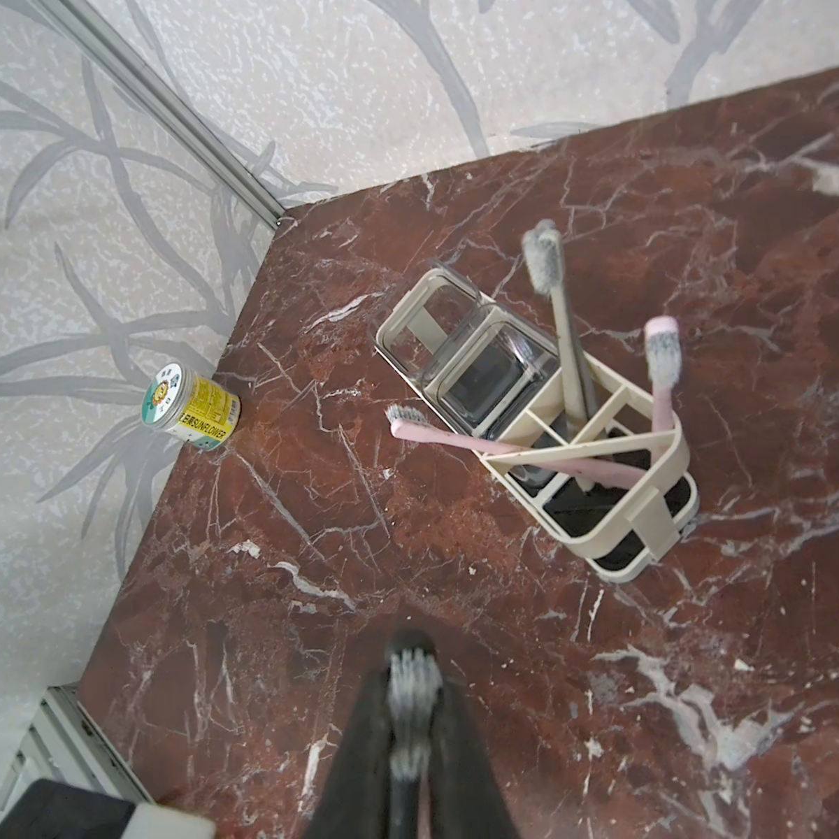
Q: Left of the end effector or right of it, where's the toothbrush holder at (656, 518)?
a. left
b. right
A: b
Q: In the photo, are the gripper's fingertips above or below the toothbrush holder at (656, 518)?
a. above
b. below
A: b
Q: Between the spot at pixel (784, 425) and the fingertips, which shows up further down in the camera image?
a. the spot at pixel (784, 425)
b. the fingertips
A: b
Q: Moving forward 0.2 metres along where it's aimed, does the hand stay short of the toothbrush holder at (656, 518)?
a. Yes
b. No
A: b
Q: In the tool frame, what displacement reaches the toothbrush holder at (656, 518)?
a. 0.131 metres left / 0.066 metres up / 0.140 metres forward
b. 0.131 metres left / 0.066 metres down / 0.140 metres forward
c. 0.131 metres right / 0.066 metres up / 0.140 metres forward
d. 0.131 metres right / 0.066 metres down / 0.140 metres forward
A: d
